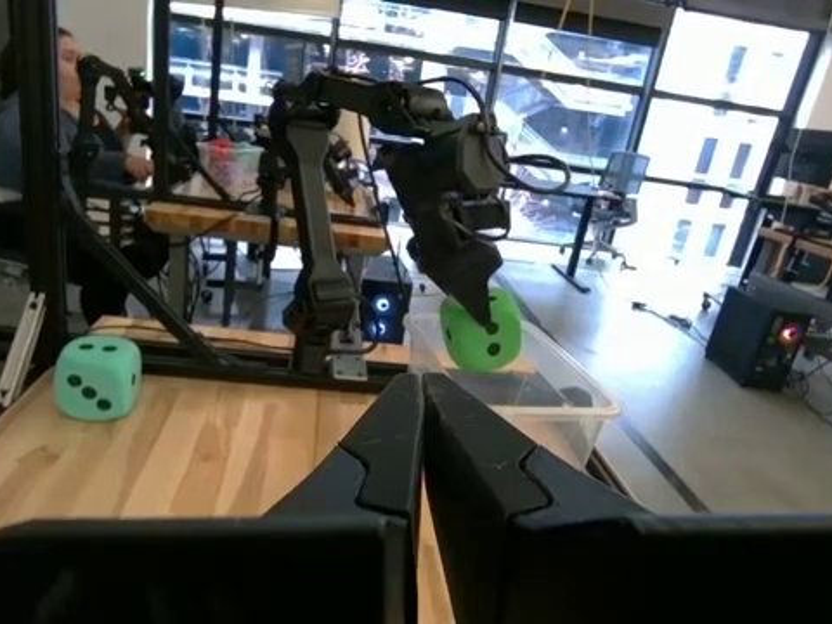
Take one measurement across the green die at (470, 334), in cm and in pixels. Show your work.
Actual size ~ 9.2 cm
Edges: (444, 340), (520, 324)
Size in pixels = sqrt((520 - 444)**2 + (340 - 324)**2) = 78 px
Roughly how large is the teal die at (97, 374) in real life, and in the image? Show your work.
Actual size ~ 10.0 cm
Edges: (97, 337), (97, 420)
Size in pixels = 420 - 337 = 83 px
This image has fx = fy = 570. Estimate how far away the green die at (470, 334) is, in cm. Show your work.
Distance from the camera = focal length * actual size / size in pixels = 570 * 9.2 / 78 = 67.2 cm
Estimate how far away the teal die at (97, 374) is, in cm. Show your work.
Distance from the camera = focal length * actual size / size in pixels = 570 * 10.0 / 83 = 68.7 cm
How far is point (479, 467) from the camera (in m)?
0.071
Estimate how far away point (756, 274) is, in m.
3.458
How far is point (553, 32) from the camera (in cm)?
467.0
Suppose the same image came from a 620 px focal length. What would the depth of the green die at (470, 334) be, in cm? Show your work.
Distance from the camera = focal length * actual size / size in pixels = 620 * 9.2 / 78 = 73.1 cm
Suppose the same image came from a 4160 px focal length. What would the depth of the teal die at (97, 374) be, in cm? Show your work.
Distance from the camera = focal length * actual size / size in pixels = 4160 * 10.0 / 83 = 501.2 cm
